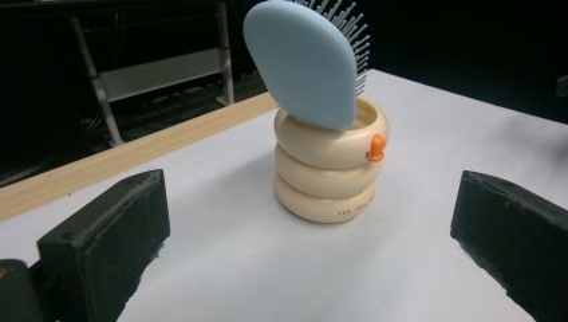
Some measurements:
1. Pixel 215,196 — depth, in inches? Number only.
12.2
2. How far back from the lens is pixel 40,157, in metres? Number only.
1.280
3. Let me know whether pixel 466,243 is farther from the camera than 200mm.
no
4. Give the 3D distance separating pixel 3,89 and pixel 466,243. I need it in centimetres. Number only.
148.1
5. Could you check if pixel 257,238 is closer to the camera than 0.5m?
yes
